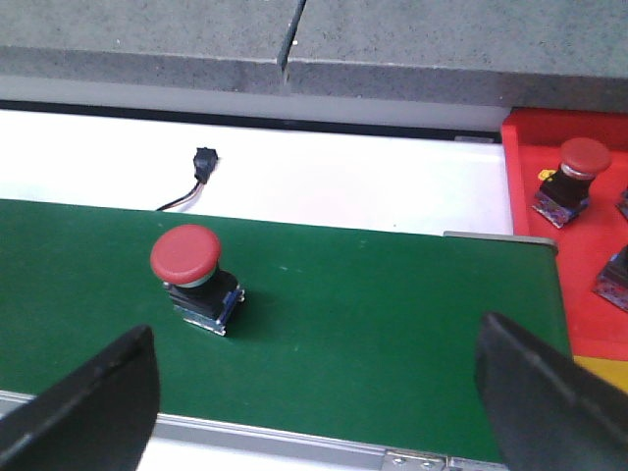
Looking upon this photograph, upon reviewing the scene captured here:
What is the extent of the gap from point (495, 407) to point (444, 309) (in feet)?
0.717

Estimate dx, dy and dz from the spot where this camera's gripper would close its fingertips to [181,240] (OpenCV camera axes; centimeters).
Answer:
(-7.4, -2.3, 14.8)

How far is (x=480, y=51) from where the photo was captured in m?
0.438

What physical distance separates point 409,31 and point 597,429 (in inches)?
17.69

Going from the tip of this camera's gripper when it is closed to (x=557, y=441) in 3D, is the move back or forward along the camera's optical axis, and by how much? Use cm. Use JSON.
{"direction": "back", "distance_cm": 3.5}

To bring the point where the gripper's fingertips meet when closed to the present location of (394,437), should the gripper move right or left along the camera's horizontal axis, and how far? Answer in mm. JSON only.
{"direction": "right", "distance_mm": 44}

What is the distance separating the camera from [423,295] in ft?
1.064

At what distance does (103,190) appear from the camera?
0.489m

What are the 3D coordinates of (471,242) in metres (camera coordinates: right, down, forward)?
(0.115, 0.013, 0.346)

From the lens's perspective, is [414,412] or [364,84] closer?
[414,412]

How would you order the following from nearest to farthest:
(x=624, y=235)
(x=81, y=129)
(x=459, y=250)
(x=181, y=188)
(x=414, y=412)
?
(x=414, y=412) < (x=459, y=250) < (x=624, y=235) < (x=181, y=188) < (x=81, y=129)

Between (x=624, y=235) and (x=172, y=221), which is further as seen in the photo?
(x=624, y=235)

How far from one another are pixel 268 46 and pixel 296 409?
0.329 metres

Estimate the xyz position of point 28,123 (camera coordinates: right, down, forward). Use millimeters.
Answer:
(-322, -116, 557)

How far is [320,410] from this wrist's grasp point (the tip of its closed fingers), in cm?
18.4

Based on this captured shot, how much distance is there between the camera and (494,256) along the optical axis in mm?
339

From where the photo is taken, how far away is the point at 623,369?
0.334m

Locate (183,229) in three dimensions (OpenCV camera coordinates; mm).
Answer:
(-71, 3, 269)

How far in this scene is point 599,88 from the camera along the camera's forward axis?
1.372ft

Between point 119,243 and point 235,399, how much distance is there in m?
0.151

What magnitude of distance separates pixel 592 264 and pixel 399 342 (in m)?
0.207

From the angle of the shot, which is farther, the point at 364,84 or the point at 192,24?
the point at 192,24

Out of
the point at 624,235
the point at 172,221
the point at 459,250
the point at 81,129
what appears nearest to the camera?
the point at 459,250

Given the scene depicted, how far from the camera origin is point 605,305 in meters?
0.383

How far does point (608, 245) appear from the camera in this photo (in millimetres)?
414

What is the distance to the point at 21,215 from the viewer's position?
0.381 m
